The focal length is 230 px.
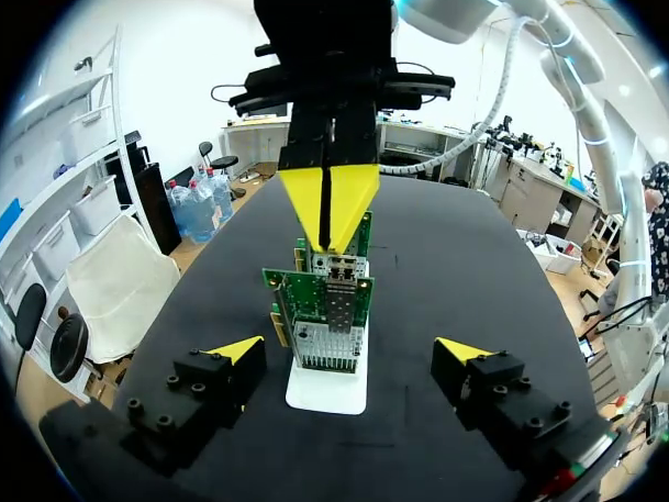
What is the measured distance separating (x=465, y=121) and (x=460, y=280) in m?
2.91

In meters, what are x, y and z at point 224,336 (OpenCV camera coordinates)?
(-0.138, 0.105, 0.251)

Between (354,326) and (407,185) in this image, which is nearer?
(354,326)

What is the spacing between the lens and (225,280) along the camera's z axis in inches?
12.89

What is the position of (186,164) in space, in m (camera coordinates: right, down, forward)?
(-1.562, -0.910, 1.936)

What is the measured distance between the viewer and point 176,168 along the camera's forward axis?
1.81 metres

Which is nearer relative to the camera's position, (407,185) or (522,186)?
(407,185)

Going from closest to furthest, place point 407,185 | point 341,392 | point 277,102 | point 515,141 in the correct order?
1. point 277,102
2. point 341,392
3. point 407,185
4. point 515,141

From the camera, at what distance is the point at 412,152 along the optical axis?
7.717 ft

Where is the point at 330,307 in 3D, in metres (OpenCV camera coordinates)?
(-0.003, 0.031, 0.128)

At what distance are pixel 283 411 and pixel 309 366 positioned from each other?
6.3 cm

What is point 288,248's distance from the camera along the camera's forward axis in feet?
1.29

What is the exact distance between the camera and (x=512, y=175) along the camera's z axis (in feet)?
4.97

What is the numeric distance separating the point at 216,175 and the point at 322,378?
1.99 m

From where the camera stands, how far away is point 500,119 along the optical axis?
201.5 centimetres

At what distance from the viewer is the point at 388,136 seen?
2.53 m

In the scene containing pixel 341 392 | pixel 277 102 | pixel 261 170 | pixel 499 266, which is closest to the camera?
pixel 277 102

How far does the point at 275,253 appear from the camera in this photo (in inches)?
15.03

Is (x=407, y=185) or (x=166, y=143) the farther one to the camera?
(x=166, y=143)

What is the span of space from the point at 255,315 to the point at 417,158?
2707 millimetres

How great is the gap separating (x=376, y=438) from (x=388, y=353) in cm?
10.2

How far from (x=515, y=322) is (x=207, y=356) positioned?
37.8 centimetres

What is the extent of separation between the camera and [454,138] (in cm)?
219.5
